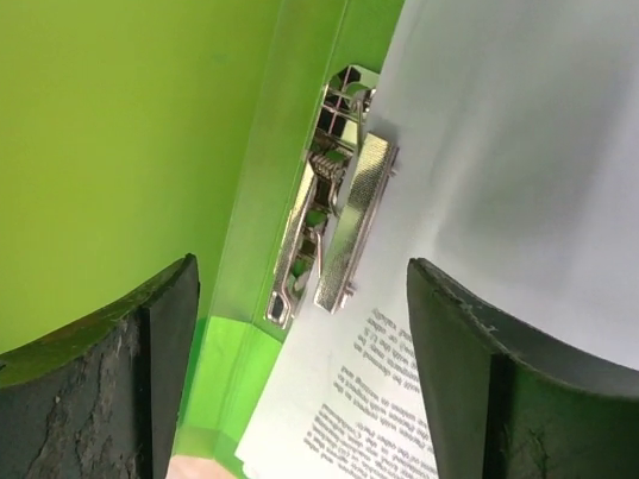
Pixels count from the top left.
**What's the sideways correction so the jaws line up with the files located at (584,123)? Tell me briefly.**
That's 74 mm to the right.

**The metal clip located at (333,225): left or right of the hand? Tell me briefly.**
I'm going with right.

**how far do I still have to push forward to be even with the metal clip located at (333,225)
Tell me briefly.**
It's 28 mm.

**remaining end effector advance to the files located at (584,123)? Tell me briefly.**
20 mm or so.

